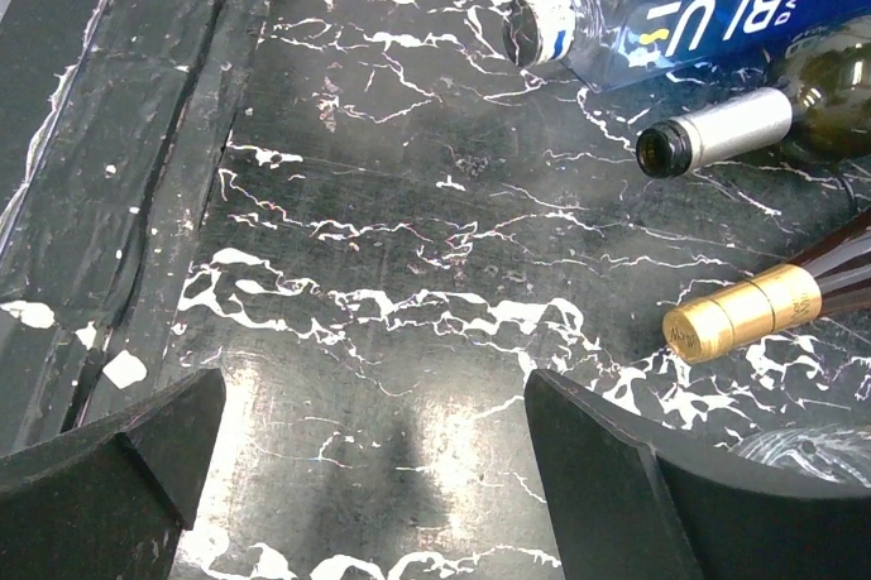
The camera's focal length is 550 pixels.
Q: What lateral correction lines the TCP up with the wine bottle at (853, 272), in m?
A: right 0.224
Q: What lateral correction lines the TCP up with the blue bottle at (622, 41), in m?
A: right 0.123
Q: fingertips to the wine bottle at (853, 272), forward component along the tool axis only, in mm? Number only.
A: 91
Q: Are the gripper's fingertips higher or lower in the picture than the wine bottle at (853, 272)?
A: lower
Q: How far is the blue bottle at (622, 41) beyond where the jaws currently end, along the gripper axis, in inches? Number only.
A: 7.4
